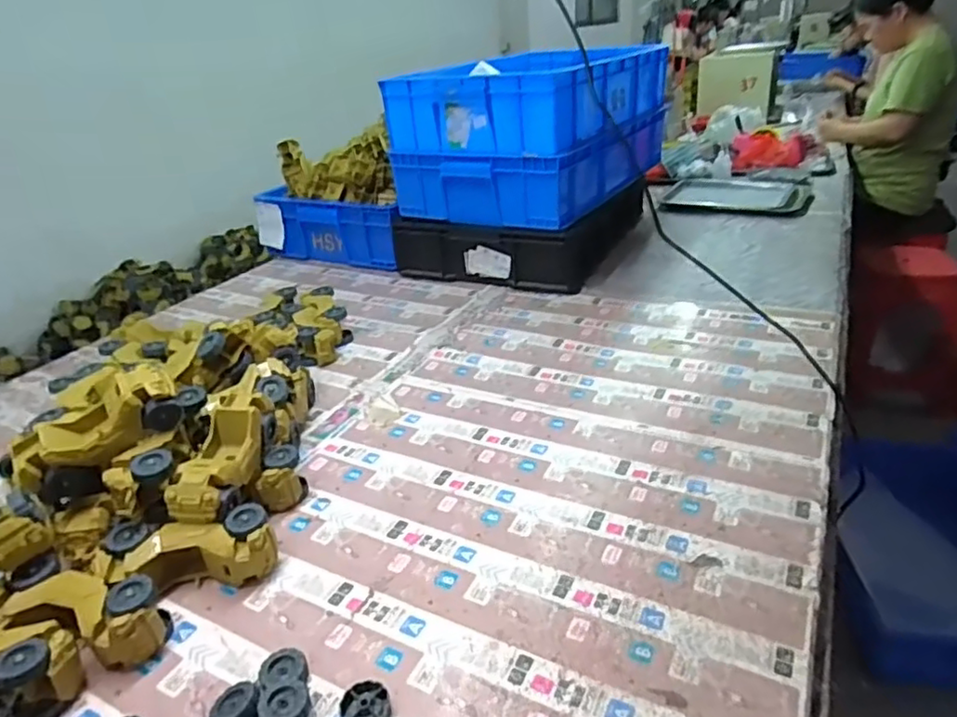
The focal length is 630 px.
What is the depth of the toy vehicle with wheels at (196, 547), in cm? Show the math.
Edges: (105, 579), (275, 536)
Real span: about 17.1 cm
Span in pixels = sqrt((275 - 105)^2 + (579 - 536)^2) = 175 px
Distance from the camera = focal length * real span / span in pixels = 630 * 17.1 / 175 = 61.6 cm
